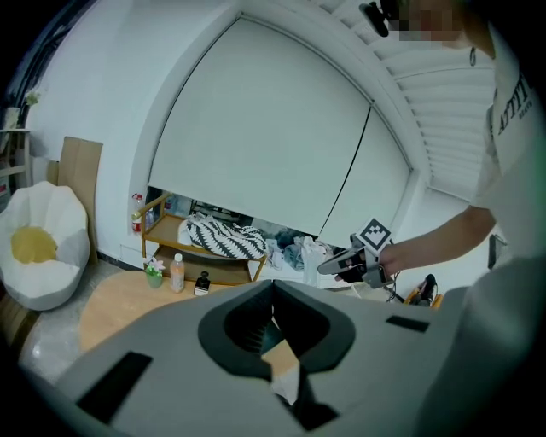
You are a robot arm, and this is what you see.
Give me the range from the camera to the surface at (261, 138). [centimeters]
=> 93.2 cm
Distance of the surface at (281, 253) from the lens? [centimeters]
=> 133.9 cm
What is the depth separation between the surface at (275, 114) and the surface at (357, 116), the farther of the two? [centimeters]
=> 20.1 cm
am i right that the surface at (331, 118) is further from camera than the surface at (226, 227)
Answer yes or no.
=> Yes
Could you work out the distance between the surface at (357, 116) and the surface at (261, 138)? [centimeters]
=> 119.4 cm
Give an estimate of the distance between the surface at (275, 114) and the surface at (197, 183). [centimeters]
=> 84.2 cm
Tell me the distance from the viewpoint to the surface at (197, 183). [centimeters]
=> 90.5 cm
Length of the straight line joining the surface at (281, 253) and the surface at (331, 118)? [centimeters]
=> 149.0 cm
